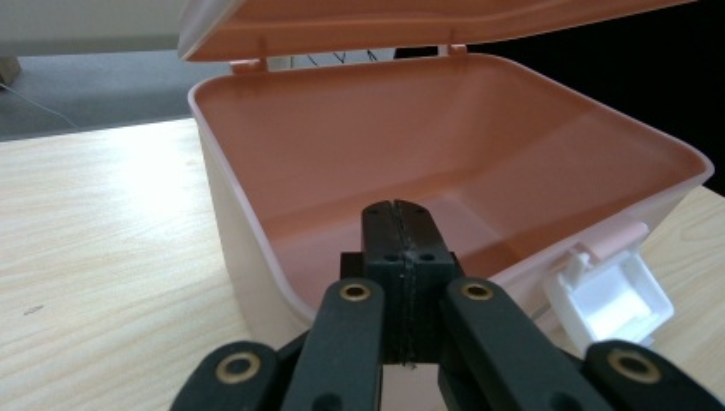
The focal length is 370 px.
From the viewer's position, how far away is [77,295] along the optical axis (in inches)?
8.74

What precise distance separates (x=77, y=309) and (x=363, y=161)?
0.648 feet

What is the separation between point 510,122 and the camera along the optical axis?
265mm

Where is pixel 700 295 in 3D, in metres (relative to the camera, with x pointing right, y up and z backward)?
(0.262, -0.070, -0.284)

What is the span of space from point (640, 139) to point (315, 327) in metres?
0.214

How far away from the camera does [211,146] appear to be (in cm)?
12.9

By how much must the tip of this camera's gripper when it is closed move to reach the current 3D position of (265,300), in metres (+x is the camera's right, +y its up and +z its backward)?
(-0.037, -0.020, 0.010)

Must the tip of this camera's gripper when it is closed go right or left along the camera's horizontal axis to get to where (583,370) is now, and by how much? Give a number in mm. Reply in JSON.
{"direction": "right", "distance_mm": 23}

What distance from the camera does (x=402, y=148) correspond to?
0.276 meters

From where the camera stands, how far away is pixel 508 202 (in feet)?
0.921

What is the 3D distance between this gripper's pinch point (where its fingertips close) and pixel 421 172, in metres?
0.197

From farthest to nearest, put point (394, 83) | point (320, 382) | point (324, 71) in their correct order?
1. point (394, 83)
2. point (324, 71)
3. point (320, 382)

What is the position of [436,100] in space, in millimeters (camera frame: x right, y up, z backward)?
(55, 75, -266)

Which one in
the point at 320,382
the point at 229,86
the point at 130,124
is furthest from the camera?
the point at 130,124

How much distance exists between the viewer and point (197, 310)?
225mm

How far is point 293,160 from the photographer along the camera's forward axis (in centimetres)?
23.3

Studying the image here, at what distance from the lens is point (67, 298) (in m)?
0.219

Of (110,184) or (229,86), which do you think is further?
(110,184)

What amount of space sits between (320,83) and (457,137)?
131 mm

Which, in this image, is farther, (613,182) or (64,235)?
(64,235)

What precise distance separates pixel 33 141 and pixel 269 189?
26.1 centimetres

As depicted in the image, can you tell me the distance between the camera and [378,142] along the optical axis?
261 millimetres

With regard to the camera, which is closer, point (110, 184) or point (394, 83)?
point (394, 83)

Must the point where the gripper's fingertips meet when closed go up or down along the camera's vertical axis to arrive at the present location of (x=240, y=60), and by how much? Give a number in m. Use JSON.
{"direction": "up", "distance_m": 0.081}

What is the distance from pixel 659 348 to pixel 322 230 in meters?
0.241

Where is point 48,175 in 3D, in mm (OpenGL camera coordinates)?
(-254, 24, -299)

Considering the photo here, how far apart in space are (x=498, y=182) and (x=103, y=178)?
0.320 meters
